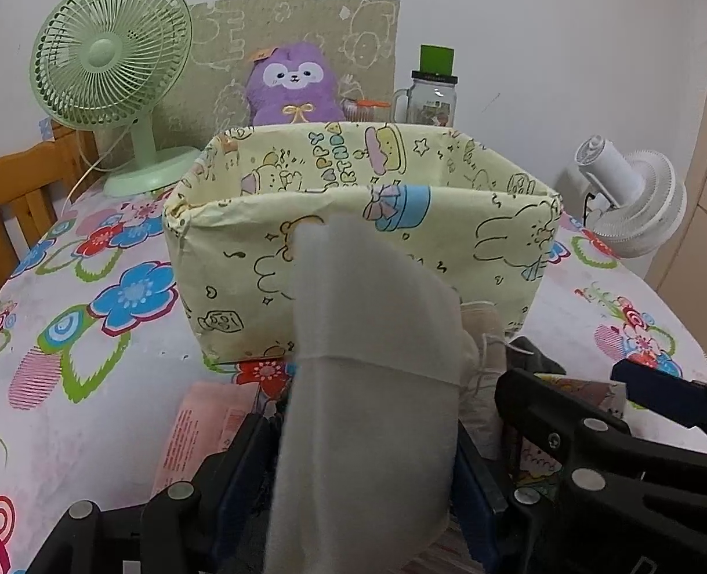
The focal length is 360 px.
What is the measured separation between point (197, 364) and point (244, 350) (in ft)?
0.119

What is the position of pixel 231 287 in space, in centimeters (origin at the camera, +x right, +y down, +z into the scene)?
(-5.4, 0.0, 15.2)

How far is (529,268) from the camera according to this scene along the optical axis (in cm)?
18.4

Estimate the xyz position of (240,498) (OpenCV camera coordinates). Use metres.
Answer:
(-0.027, 0.049, 0.071)

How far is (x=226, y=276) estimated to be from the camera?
14.8 centimetres

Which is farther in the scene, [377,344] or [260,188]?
[260,188]

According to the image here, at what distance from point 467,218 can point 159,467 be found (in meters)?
0.181

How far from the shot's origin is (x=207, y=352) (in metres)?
0.184

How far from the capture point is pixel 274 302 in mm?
165

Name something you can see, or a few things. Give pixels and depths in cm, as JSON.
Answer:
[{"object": "yellow cartoon-print bin", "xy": [463, 250], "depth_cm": 16.7}, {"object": "pink packet", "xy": [199, 436], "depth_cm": 14.5}, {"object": "flowered counter", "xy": [75, 389], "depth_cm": 16.7}, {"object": "white fabric pouch", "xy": [365, 401], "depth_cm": 7.7}]

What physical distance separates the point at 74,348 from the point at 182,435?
5.15 inches

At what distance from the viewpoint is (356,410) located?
76 mm

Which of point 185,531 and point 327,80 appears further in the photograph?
point 327,80

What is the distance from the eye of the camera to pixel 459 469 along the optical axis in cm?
8.3

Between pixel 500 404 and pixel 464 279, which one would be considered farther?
pixel 464 279

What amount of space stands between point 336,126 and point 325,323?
9.03 inches

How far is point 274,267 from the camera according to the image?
15.4 cm

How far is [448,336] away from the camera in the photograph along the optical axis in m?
0.099
